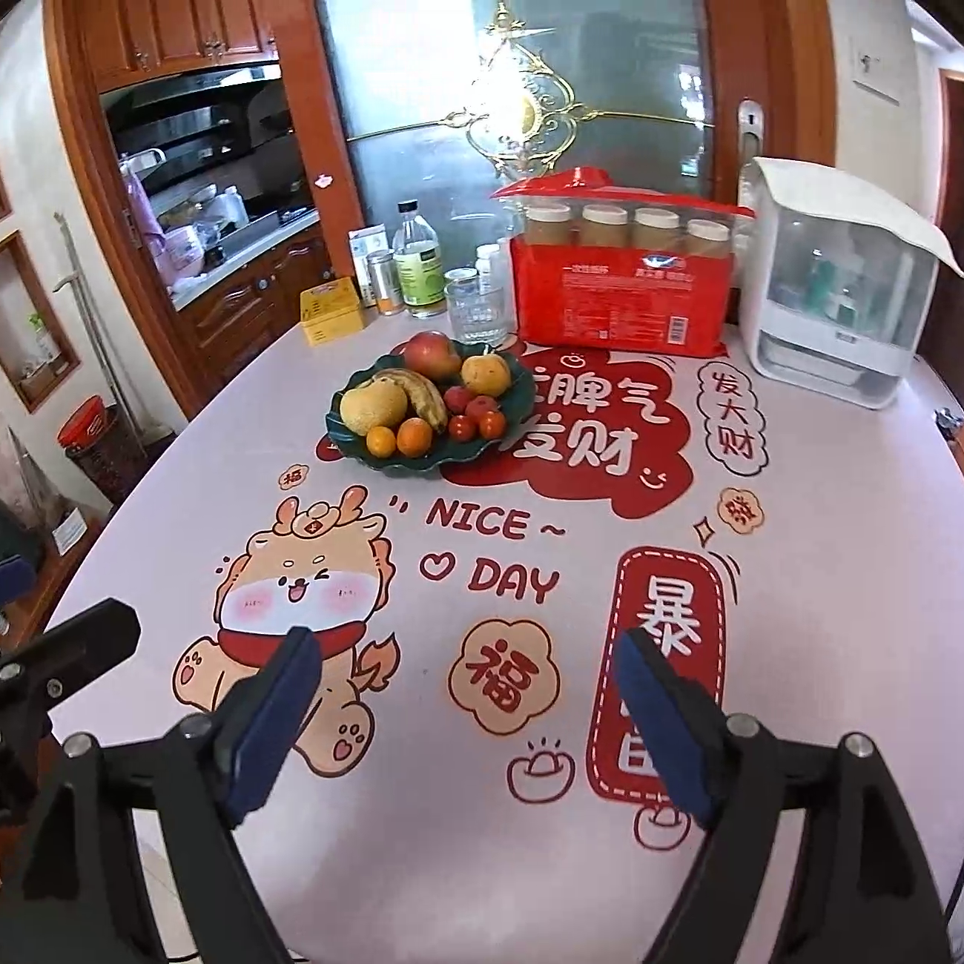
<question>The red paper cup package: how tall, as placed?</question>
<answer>22.2 cm</answer>
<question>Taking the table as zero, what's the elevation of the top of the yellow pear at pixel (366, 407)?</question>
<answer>6.3 cm</answer>
